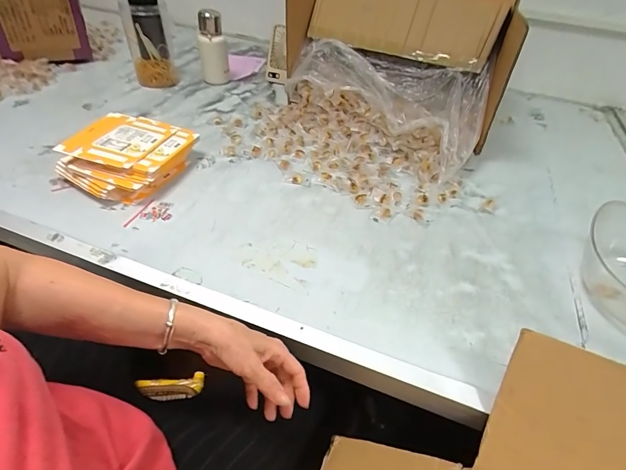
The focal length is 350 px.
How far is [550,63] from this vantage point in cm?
104.6

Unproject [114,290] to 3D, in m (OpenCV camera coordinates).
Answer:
(-0.207, 0.058, 0.375)

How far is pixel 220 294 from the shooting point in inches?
19.63

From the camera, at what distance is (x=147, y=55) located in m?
0.927

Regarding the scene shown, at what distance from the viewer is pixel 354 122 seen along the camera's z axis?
83.4 centimetres

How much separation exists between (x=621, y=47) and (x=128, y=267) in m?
1.400

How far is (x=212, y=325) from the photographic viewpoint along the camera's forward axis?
385mm

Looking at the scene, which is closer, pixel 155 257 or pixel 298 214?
pixel 155 257

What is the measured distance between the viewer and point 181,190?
659mm

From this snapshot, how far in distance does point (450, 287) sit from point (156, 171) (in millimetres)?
526

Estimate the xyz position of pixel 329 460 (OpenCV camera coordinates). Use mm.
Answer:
(22, 300, 472)

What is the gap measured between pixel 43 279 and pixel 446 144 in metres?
0.674

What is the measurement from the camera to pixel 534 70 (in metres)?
1.067

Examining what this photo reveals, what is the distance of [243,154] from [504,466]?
0.673 m

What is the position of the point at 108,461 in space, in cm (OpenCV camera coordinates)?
(-18.1, 20.0, 32.0)

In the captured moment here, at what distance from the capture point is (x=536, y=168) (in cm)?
79.0

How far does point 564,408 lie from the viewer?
1.217 ft

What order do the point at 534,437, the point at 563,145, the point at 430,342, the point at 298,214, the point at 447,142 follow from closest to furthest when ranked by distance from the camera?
the point at 534,437
the point at 430,342
the point at 298,214
the point at 447,142
the point at 563,145

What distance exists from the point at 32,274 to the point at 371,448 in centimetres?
43.6

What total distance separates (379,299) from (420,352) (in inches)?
3.68

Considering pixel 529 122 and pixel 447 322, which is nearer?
pixel 447 322

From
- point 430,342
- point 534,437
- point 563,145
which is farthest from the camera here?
point 563,145

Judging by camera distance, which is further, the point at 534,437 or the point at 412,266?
the point at 412,266
